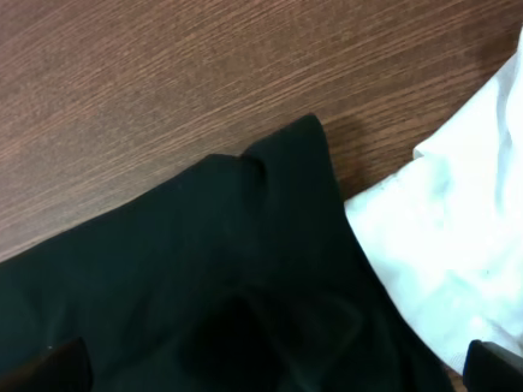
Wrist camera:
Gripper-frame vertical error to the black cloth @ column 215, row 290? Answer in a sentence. You'd move 0.028m down.
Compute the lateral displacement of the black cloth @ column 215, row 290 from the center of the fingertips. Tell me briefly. About 0.031m left.
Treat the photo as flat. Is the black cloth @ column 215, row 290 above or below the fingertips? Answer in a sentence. In the photo, the black cloth @ column 215, row 290 is above the fingertips.
